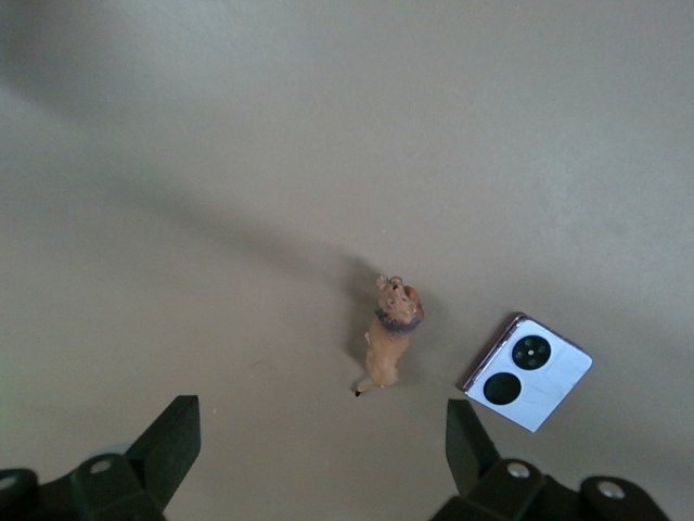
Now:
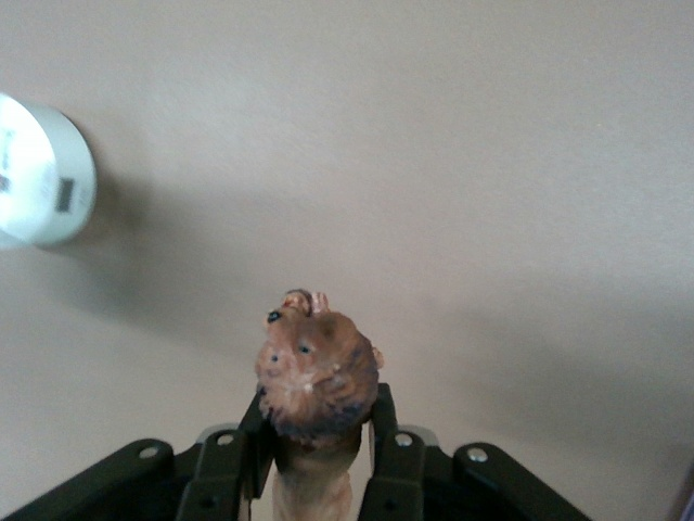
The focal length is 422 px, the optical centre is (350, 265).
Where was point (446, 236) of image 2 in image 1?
[363, 77]
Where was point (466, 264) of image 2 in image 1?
[375, 109]
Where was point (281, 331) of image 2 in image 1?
moved
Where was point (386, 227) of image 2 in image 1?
[310, 53]
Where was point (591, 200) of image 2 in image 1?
[493, 77]
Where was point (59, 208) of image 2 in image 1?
out of view
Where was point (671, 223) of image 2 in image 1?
[547, 116]
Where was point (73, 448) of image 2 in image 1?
out of view
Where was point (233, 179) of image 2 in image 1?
out of view
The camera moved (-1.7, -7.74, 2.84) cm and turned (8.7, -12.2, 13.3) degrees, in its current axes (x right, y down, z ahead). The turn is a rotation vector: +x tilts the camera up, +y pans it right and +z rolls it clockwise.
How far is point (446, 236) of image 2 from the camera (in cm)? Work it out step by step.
Match in image 1: (363, 77)
Lens distortion: small
Corrected for the turn = (363, 77) rotated by (-8.7, 12.2, -13.3) degrees = (416, 138)
Disparity in y = 138 - 236 = -98 px
Pixels from centre = 138 - 265 = -127 px
Depth = (focal length × move down - pixels from centre × move ahead) / disparity = (422 × (-7.74) - (-127) × 2.84) / (-98) = (-3266.28 - (-360.68)) / (-98) = -2905.6 / (-98) = 29.6 cm
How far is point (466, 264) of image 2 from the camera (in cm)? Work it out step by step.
Match in image 1: (375, 109)
Lens distortion: small
Corrected for the turn = (375, 109) rotated by (-8.7, 12.2, -13.3) degrees = (435, 163)
Disparity in y = 163 - 264 = -101 px
Pixels from centre = 163 - 265 = -102 px
Depth = (focal length × move down - pixels from centre × move ahead) / disparity = (422 × (-7.74) - (-102) × 2.84) / (-101) = (-3266.28 - (-289.68)) / (-101) = -2976.6 / (-101) = 29.5 cm
